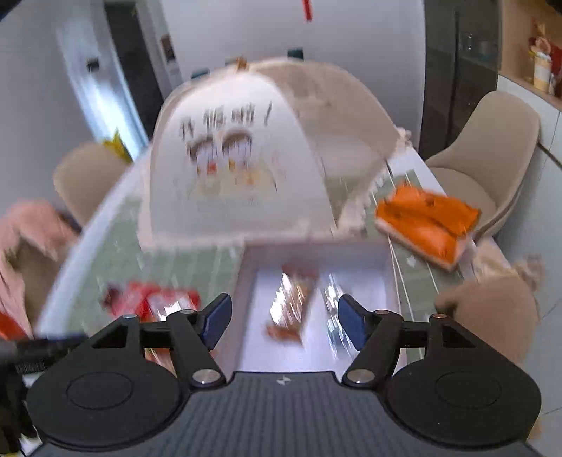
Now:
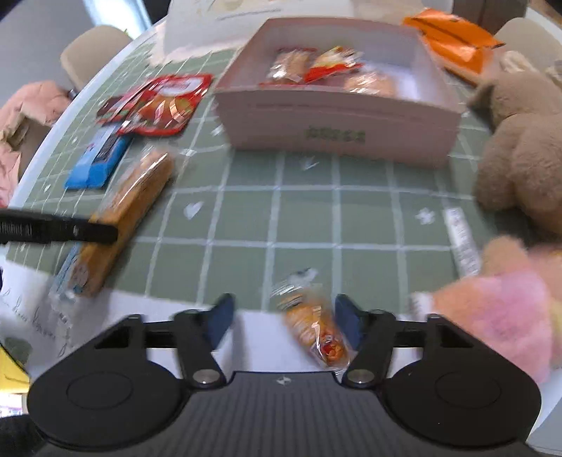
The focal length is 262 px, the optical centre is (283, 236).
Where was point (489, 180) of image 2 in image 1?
hidden
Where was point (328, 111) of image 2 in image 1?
hidden
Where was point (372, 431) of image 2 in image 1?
on the gripper
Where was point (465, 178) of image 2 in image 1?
hidden
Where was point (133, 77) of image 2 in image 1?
[126, 258]
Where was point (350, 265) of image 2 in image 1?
out of view
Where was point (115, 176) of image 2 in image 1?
hidden
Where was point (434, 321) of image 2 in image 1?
on the gripper
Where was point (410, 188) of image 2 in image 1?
hidden
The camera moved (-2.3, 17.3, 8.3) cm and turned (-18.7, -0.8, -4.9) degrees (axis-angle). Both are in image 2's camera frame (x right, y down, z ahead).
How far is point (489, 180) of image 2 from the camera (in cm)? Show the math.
Match in image 1: hidden, so can't triangulate
Estimated depth ≈ 15.6 cm
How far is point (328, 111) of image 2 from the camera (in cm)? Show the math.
Match in image 1: hidden, so can't triangulate
Estimated depth ≈ 17.8 cm
